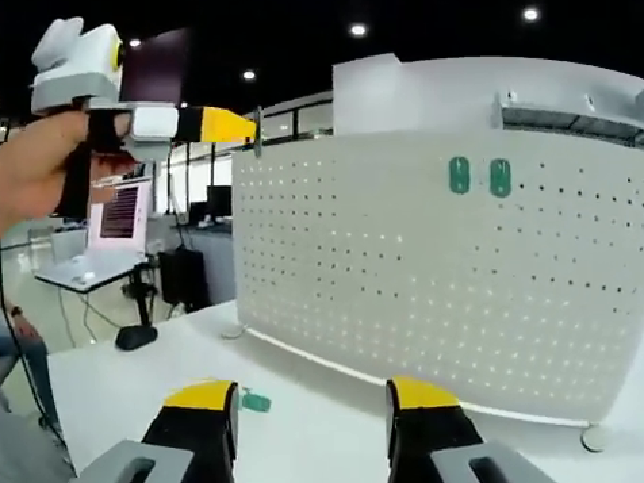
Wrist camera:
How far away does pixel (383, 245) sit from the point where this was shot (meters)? 0.379 meters.
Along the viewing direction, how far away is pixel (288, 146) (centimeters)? I'd estimate 45.1 centimeters.
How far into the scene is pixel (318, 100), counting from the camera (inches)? I'd estimate 145.0 inches.
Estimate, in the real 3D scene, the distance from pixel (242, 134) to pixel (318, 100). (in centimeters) Just about 396.4 centimeters.
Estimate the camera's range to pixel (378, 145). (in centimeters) It's roughly 36.3 centimeters from the lens.
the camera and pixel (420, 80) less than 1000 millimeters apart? Nope.
